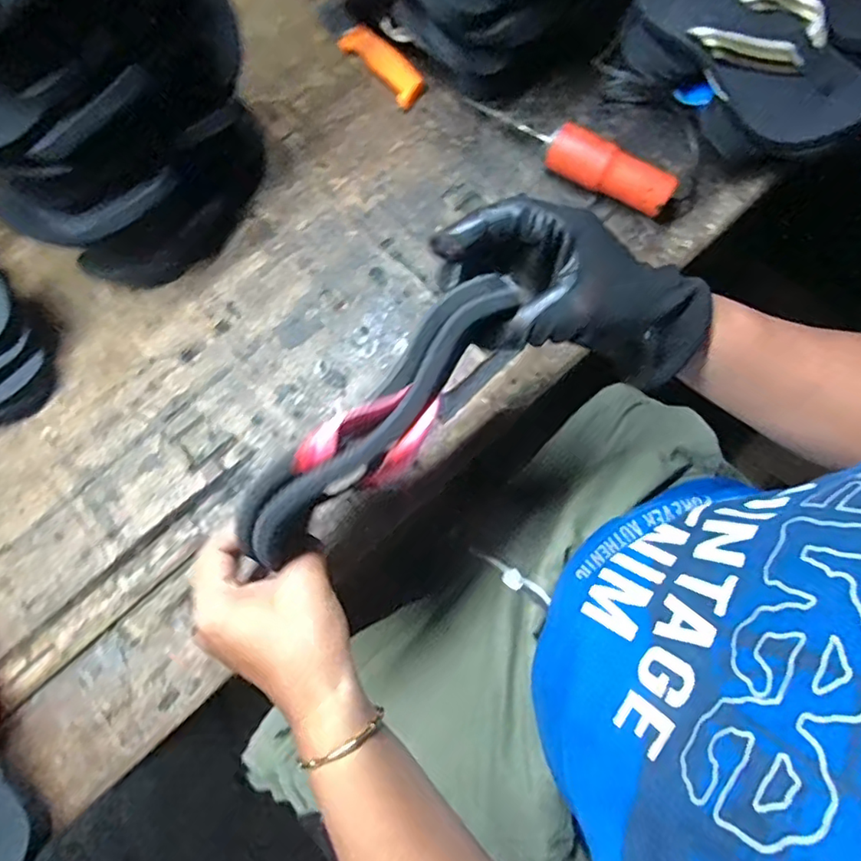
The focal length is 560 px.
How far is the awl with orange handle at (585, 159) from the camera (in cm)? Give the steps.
Edges: (466, 99), (672, 202)
Physical span ~ 23.0 cm
Apparent span = sqrt((672 - 466)**2 + (202 - 99)**2) = 230 px
Distance = focal length * physical span / apparent span = 560 * 23.0 / 230 = 56.0 cm
